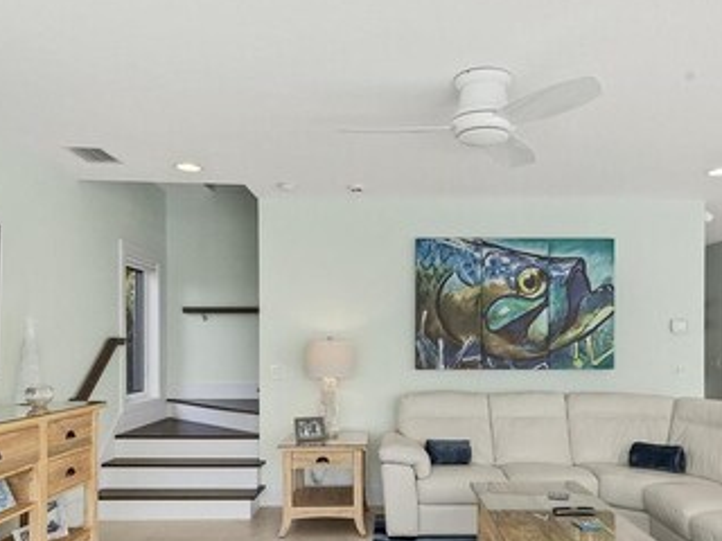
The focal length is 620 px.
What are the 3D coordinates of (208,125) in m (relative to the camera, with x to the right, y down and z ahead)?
(-0.83, -0.79, 3.65)

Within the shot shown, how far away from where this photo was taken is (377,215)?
5.31 meters

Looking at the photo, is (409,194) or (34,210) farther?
(409,194)

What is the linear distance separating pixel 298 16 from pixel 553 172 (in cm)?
260

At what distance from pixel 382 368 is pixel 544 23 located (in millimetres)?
3332

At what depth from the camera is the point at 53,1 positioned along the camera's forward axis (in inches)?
94.4

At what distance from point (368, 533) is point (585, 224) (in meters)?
3.10

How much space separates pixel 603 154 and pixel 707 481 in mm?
2241

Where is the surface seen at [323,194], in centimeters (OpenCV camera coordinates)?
(-29, -59, 522)

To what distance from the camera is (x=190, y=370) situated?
267 inches

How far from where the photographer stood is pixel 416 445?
4333 mm

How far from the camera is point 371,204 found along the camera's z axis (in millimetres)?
5325

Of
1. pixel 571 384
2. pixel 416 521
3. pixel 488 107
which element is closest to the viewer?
pixel 488 107

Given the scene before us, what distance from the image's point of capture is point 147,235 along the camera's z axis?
6327 millimetres

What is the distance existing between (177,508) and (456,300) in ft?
9.05

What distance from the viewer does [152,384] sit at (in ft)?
21.1

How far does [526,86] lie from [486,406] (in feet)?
8.89

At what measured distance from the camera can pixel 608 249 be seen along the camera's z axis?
5179mm

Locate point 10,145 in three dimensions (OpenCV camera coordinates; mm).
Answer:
(-2142, -740, 4089)

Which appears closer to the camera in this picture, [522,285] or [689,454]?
[689,454]

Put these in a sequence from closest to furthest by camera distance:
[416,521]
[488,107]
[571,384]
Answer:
[488,107], [416,521], [571,384]

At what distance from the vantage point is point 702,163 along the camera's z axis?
418 centimetres

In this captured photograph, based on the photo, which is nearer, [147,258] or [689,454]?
[689,454]
